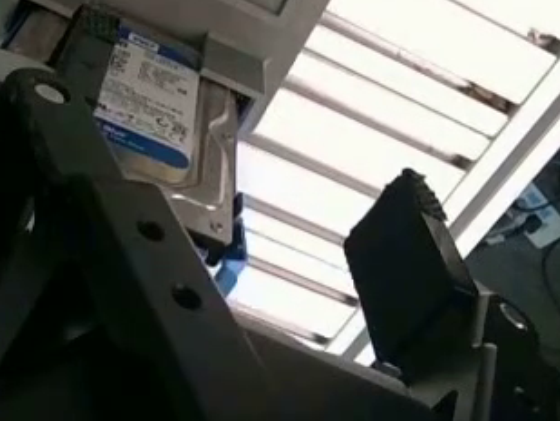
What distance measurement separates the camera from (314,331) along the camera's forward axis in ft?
1.64

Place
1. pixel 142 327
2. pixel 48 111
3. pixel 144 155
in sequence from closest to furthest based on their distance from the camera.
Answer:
pixel 142 327
pixel 48 111
pixel 144 155

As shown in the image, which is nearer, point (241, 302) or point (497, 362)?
point (497, 362)

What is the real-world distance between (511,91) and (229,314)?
0.35 metres

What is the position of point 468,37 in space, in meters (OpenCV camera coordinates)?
(0.097, -0.090, 0.377)

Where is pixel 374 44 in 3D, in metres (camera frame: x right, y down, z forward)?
(0.049, -0.087, 0.377)

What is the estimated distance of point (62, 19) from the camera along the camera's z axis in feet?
1.01

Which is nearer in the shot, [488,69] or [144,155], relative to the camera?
[144,155]

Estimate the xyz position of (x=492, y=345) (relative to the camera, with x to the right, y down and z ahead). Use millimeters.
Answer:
(31, 20, 112)

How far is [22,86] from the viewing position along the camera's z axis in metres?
0.11

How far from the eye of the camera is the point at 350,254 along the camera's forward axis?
0.515 feet

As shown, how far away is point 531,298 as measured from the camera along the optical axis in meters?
1.63

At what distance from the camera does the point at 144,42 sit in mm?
334

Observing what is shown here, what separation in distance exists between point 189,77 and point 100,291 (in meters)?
0.26

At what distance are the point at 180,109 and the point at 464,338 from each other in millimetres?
206

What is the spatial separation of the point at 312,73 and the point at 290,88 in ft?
0.05

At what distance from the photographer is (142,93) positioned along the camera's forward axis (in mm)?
295

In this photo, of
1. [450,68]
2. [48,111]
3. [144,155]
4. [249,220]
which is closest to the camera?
[48,111]

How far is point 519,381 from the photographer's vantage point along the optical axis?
0.346ft

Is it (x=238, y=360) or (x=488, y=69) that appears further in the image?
(x=488, y=69)

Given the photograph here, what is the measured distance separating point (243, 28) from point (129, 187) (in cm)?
27.7

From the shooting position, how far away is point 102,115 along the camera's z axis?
0.27 meters

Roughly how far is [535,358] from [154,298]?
66 millimetres
